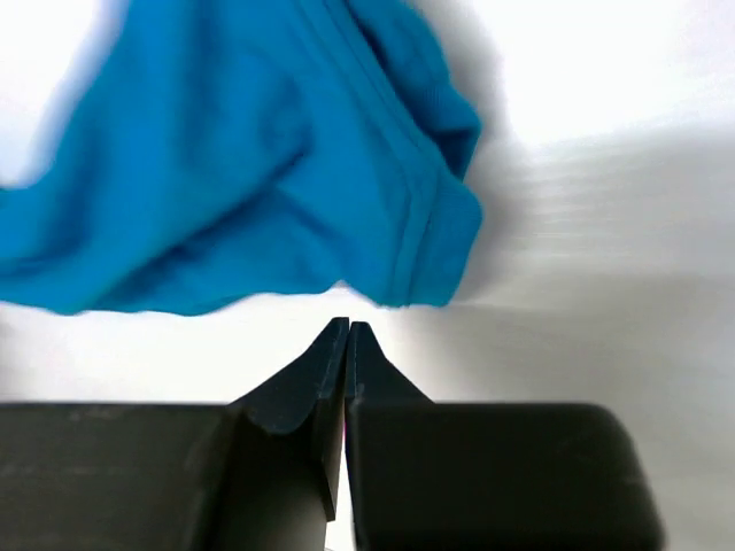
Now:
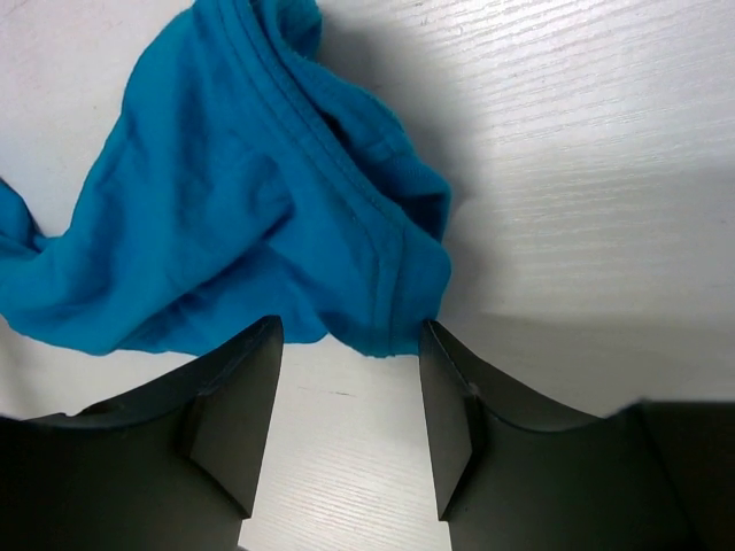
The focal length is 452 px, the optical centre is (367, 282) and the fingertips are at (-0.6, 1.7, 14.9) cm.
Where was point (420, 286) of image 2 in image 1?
[451, 232]
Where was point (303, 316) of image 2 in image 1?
[312, 265]
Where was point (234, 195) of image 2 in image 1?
[249, 126]
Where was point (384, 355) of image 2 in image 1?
[398, 305]
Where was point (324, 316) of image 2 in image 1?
[337, 264]
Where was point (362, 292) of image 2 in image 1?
[388, 236]
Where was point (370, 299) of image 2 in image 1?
[396, 244]
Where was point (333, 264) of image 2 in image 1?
[356, 203]
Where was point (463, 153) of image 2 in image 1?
[488, 88]
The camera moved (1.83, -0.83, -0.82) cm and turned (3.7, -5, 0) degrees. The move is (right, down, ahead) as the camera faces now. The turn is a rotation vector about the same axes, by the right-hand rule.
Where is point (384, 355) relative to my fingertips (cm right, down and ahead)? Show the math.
Match in image 1: (398, 305)
Lens distortion: small
Without the rotation = (398, 305) rotated by (-3.7, 5, 0) degrees = (438, 335)
Parallax in x = 438 − 384 = 54 px
Pixels from centre = 438 − 367 = 71 px
Depth = (focal length × move right − pixels from centre × move ahead) ÷ parallax = (452 × 1.83 − 71 × (-0.82)) ÷ 54 = (827.16 − (-58.22)) ÷ 54 = 885.38 ÷ 54 = 16.4 cm
Right of the camera = (x − centre x) × depth ÷ focal length = (384 − 367) × 16.4 ÷ 452 = 0.6 cm
Down from the camera = (y − centre y) × depth ÷ focal length = (355 − 282) × 16.4 ÷ 452 = 2.6 cm
From the fingertips = (right, down, depth) − fingertips = (0.6, 2.6, 16.4) − (-0.6, 1.7, 14.9) = (1.2, 0.9, 1.5) cm
Is that point where the fingertips would close? maybe
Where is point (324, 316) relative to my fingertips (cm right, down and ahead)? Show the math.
Match in image 1: (337, 264)
Lens distortion: small
Without the rotation = (337, 264) rotated by (-3.7, 5, 0) degrees = (377, 293)
Parallax in x = 377 − 324 = 53 px
Pixels from centre = 377 − 367 = 10 px
Depth = (focal length × move right − pixels from centre × move ahead) ÷ parallax = (452 × 1.83 − 10 × (-0.82)) ÷ 53 = (827.16 − (-8.2)) ÷ 53 = 835.36 ÷ 53 = 15.8 cm
Right of the camera = (x − centre x) × depth ÷ focal length = (324 − 367) × 15.8 ÷ 452 = -1.5 cm
Down from the camera = (y − centre y) × depth ÷ focal length = (316 − 282) × 15.8 ÷ 452 = 1.2 cm
From the fingertips = (right, down, depth) − fingertips = (-1.5, 1.2, 15.8) − (-0.6, 1.7, 14.9) = (-0.9, -0.5, 0.9) cm
Is that point where the fingertips would close? maybe
